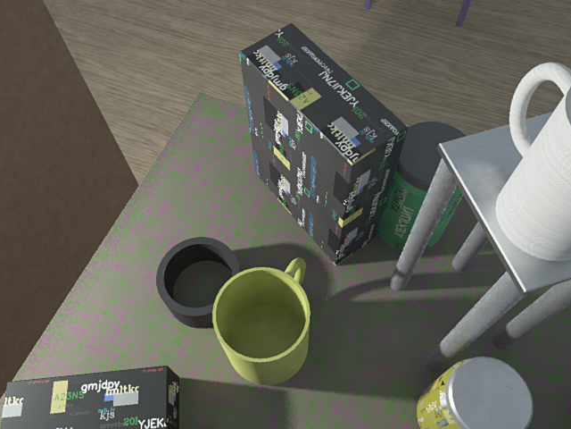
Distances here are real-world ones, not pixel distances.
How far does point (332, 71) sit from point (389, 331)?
11.45 inches

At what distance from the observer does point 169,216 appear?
65.1 cm

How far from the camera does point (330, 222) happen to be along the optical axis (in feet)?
1.786

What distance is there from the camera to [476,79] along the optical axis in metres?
1.951

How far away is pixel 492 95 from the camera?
1911mm

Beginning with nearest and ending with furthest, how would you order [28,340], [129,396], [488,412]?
[488,412] < [129,396] < [28,340]

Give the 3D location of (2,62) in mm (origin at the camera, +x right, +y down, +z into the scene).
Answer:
(-397, -213, 702)

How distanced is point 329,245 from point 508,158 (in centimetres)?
25.8

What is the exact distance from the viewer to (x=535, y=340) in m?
0.565

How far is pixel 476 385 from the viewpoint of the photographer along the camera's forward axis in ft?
1.395

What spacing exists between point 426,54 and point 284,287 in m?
1.744

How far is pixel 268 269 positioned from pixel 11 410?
0.284 metres

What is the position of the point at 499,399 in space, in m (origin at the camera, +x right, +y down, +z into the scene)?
(0.174, 0.151, 0.420)

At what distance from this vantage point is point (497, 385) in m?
0.425

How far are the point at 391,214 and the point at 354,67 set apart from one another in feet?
5.084

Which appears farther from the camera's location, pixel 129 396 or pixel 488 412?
pixel 129 396

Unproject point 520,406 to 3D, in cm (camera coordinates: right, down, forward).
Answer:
(19.0, 15.5, 41.7)

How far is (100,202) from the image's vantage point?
1051 millimetres

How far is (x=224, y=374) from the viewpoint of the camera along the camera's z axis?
0.555 meters

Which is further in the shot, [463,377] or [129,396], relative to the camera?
[129,396]

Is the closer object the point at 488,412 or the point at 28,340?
the point at 488,412

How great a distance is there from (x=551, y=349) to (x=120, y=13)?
216.2cm

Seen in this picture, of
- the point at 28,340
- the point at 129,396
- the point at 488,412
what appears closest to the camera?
the point at 488,412
